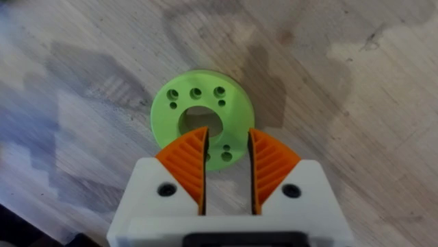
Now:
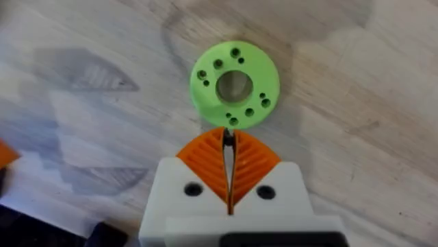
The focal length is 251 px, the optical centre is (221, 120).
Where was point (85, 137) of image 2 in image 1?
[86, 147]
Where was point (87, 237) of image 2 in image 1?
[63, 243]
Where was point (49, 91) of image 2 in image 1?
[58, 89]
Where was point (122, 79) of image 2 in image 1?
[144, 99]
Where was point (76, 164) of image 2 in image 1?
[69, 171]
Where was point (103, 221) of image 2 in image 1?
[84, 233]
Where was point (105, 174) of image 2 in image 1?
[99, 190]
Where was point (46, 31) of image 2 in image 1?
[70, 24]
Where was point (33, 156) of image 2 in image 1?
[23, 151]
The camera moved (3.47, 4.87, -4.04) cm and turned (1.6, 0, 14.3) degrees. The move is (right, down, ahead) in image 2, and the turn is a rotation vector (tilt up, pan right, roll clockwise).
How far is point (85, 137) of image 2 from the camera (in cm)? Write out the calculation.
In image 1: (86, 147)
Lens distortion: small
With the camera's turn undone = (86, 147) rotated by (-1.6, 0, -14.3) degrees = (97, 187)
Parallax in y = 187 - 137 = 50 px
Pixels from centre = 187 - 120 = 67 px
Depth = (focal length * move down - pixels from centre * move ahead) / parallax = (251 * 4.87 - 67 * (-4.04)) / 50 = (1222.37 - (-270.68)) / 50 = 1493.05 / 50 = 29.9 cm
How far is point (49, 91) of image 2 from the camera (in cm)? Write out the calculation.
In image 1: (58, 89)
Lens distortion: small
With the camera's turn undone = (58, 89) rotated by (-1.6, 0, -14.3) degrees = (56, 137)
Parallax in y = 137 - 91 = 46 px
Pixels from centre = 137 - 120 = 17 px
Depth = (focal length * move down - pixels from centre * move ahead) / parallax = (251 * 4.87 - 17 * (-4.04)) / 46 = (1222.37 - (-68.68)) / 46 = 1291.05 / 46 = 28.1 cm
